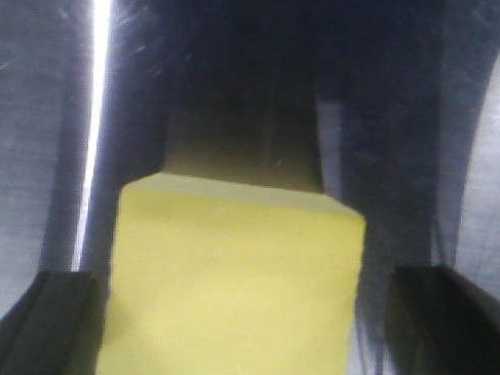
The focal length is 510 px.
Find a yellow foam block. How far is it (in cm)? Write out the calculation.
Pixel: (231, 304)
Edges: (110, 298), (350, 330)
Size in the image = √((350 − 110)² + (330 − 298)²) = 242 px
Real size ≈ 5.1 cm
Distance from the camera = focal length × real size ÷ size in the image = 510 × 5.1 ÷ 242 = 10.7 cm
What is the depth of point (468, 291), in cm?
9.5
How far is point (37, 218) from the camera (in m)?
0.187
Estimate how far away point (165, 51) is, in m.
0.182
